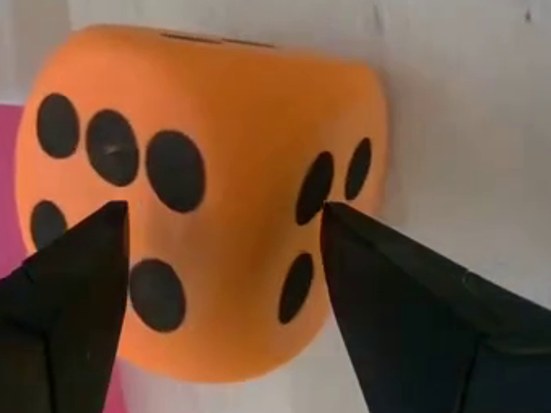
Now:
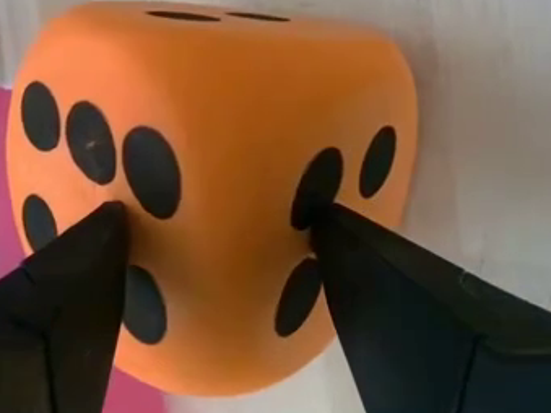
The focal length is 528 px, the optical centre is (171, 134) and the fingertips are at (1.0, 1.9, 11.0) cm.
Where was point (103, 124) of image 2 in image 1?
[126, 130]
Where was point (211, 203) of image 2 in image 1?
[228, 199]
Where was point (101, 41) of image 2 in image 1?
[124, 56]
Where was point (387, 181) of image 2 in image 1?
[365, 185]
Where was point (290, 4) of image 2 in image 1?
[265, 34]
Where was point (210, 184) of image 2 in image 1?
[228, 182]
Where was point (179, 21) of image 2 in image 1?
[191, 42]
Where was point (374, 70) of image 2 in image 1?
[357, 89]
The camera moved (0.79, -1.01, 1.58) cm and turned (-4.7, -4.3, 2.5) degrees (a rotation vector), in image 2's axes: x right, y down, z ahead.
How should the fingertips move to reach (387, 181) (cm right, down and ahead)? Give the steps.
Match in image 1: (365, 185)
Lens distortion: small
With the camera's turn undone = (365, 185) rotated by (4.7, 4.3, -2.5) degrees = (412, 133)
Parallax in y = 133 − 181 = -48 px
Pixels from centre = 133 − 134 = -1 px
Depth = (focal length × move down − pixels from centre × move ahead) ÷ parallax = (528 × (-1.01) − (-1) × 1.58) ÷ (-48) = (-533.28 − (-1.58)) ÷ (-48) = -531.7 ÷ (-48) = 11.1 cm
Right of the camera = (x − centre x) × depth ÷ focal length = (387 − 171) × 11.1 ÷ 528 = 4.5 cm
Down from the camera = (y − centre y) × depth ÷ focal length = (181 − 134) × 11.1 ÷ 528 = 1.0 cm
From the fingertips = (right, down, depth) − fingertips = (4.5, 1.0, 11.1) − (1.0, 1.9, 11.0) = (3.5, -0.9, 0.1) cm
Is that point where the fingertips would close? maybe
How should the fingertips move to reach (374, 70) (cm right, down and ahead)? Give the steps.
Match in image 1: (357, 89)
Lens distortion: small
With the camera's turn undone = (357, 89) rotated by (4.7, 4.3, -2.5) degrees = (402, 34)
Parallax in y = 34 − 70 = -36 px
Pixels from centre = 34 − 134 = -100 px
Depth = (focal length × move down − pixels from centre × move ahead) ÷ parallax = (528 × (-1.01) − (-100) × 1.58) ÷ (-36) = (-533.28 − (-158)) ÷ (-36) = -375.28 ÷ (-36) = 10.4 cm
Right of the camera = (x − centre x) × depth ÷ focal length = (374 − 171) × 10.4 ÷ 528 = 4.0 cm
Down from the camera = (y − centre y) × depth ÷ focal length = (70 − 134) × 10.4 ÷ 528 = -1.3 cm
From the fingertips = (right, down, depth) − fingertips = (4.0, -1.3, 10.4) − (1.0, 1.9, 11.0) = (3.0, -3.2, -0.6) cm
Is that point where the fingertips would close? no
